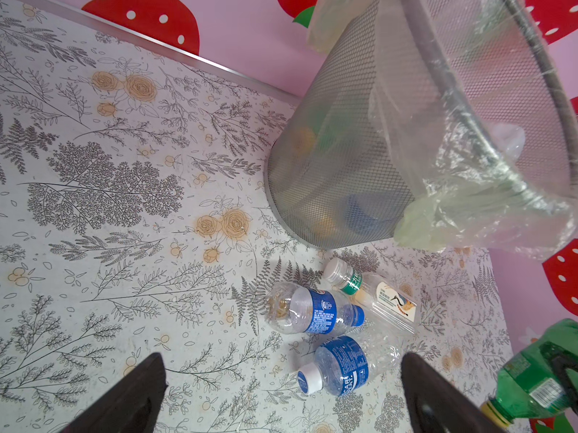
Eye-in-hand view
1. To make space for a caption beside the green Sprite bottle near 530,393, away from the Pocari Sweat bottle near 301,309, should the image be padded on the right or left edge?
right
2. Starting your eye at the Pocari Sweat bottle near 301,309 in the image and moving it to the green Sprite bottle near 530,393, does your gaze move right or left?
right
